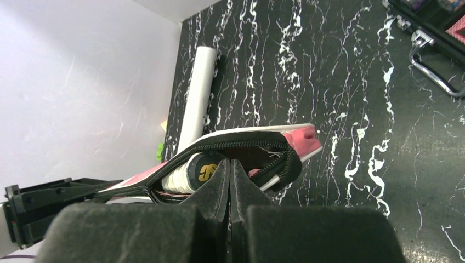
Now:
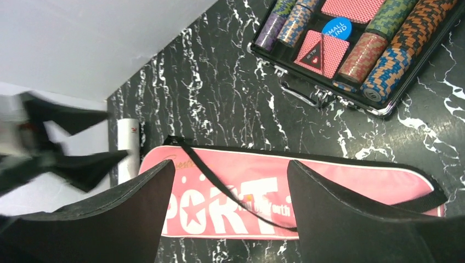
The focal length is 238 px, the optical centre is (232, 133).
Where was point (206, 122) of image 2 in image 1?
[294, 75]
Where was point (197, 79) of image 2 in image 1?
[296, 24]
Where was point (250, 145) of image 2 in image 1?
[342, 115]
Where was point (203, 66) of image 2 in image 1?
[309, 10]
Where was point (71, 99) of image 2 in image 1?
[149, 13]
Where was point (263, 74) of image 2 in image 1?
[389, 37]
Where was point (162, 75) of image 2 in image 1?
[253, 9]
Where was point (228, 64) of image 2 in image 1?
[343, 14]
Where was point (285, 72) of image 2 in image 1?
[431, 41]
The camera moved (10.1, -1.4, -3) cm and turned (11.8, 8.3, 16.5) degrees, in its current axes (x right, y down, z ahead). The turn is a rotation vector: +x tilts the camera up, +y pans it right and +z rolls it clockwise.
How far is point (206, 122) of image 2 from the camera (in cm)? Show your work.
In image 1: (294, 75)
Lens distortion: small
With the camera's turn undone = (294, 75) rotated by (-11.8, -8.3, -16.5) degrees = (246, 116)
Parallax in x = 246 - 206 = 40 px
Pixels from centre = 246 - 232 = 14 px
Depth = (focal length * move right - pixels from centre * move ahead) / parallax = (238 * 10.1 - 14 * (-3)) / 40 = (2403.8 - (-42)) / 40 = 2445.8 / 40 = 61.1 cm
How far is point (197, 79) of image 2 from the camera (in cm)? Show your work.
In image 1: (296, 24)
Lens distortion: small
With the camera's turn undone = (296, 24) rotated by (-11.8, -8.3, -16.5) degrees = (234, 72)
Parallax in x = 234 - 197 = 37 px
Pixels from centre = 234 - 232 = 2 px
Depth = (focal length * move right - pixels from centre * move ahead) / parallax = (238 * 10.1 - 2 * (-3)) / 37 = (2403.8 - (-6)) / 37 = 2409.8 / 37 = 65.1 cm
